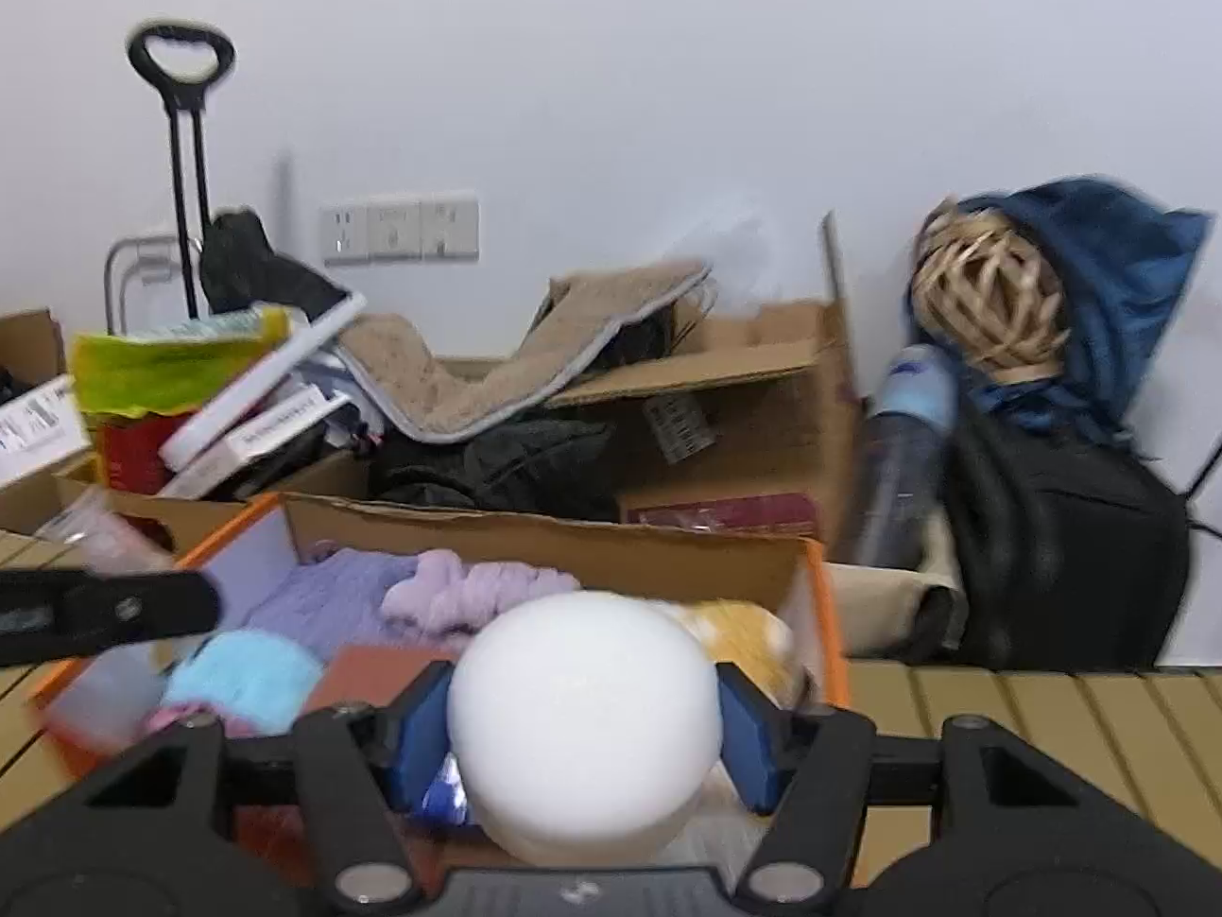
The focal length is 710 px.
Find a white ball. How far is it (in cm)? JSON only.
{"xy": [582, 705], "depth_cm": 11.0}
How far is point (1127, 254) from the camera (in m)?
0.56
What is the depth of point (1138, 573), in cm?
49.1
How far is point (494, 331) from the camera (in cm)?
96.7
